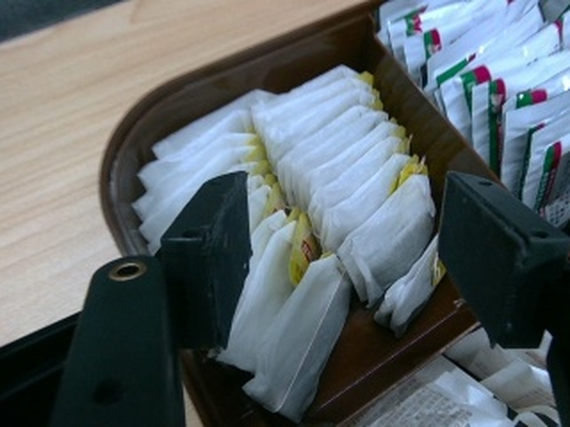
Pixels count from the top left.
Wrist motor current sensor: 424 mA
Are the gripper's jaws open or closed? The gripper is open, with a clear gap between its two jaws.
Work out how far the surface at (x=289, y=43) is from the camera's viewpoint. About 0.156 m.
whats closer to the camera the surface at (x=180, y=16) or the dark brown tray at (x=132, y=148) The dark brown tray at (x=132, y=148).
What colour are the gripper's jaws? Black
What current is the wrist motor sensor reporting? 424 mA
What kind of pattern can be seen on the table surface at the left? The table surface has a light wood-grain pattern.
